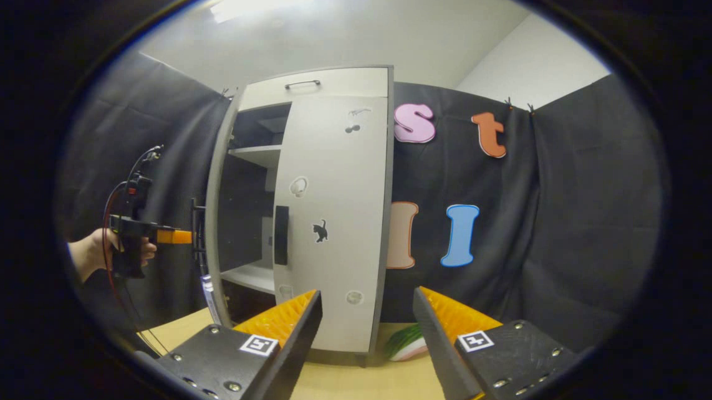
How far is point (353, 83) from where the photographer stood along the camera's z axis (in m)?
0.505

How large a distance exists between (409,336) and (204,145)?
1393mm

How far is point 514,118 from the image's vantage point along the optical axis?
803 mm

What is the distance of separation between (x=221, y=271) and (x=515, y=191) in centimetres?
133.2

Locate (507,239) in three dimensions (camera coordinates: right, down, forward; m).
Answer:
(0.753, 0.215, 0.772)

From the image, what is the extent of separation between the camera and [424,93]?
890 millimetres

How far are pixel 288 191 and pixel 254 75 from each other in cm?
246.3

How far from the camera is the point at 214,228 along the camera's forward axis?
0.501 m

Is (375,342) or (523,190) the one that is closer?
(375,342)

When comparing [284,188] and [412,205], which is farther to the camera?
[412,205]

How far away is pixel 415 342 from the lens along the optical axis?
55.3 centimetres

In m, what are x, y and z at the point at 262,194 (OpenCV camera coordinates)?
(-0.404, -0.029, 0.794)

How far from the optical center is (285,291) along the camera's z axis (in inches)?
17.62

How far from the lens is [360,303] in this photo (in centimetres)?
44.2

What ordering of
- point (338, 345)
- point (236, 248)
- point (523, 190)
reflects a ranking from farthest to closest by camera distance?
point (523, 190), point (236, 248), point (338, 345)

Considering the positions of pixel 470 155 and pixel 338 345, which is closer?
pixel 338 345

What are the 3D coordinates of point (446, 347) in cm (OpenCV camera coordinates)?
(4.2, 7.8, 6.2)

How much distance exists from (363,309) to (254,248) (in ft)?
1.797

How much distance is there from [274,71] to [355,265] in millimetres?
2620

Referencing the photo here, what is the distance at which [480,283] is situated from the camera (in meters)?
0.798

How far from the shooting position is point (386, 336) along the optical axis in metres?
0.731

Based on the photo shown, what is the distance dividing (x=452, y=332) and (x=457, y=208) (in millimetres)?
857

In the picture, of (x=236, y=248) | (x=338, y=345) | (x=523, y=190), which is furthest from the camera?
(x=523, y=190)
